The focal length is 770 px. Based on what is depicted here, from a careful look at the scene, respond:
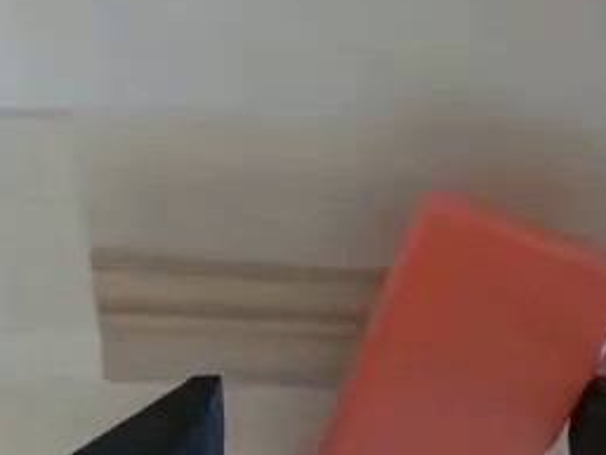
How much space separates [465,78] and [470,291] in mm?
30

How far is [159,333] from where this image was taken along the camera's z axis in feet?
0.40

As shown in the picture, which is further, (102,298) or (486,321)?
(102,298)

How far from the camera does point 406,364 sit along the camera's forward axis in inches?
4.09

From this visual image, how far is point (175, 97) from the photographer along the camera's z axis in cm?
11.3

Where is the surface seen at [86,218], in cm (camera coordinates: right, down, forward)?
(-3.3, -0.1, 11.9)

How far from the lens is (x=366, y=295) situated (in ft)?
0.38

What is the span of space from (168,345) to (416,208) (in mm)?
45

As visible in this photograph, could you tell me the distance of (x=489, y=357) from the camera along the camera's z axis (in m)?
0.10

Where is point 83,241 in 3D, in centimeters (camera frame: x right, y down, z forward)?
(-3.4, 0.2, 12.0)

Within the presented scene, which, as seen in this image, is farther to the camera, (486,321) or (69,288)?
(69,288)

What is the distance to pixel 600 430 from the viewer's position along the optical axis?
9.3 cm

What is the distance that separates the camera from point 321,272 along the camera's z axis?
4.60 inches

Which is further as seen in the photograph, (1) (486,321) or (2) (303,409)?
(2) (303,409)

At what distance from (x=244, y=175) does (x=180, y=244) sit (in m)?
0.01

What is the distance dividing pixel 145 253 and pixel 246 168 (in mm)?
21

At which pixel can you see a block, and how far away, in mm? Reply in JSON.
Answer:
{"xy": [456, 406], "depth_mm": 104}

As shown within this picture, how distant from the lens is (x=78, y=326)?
0.12 meters
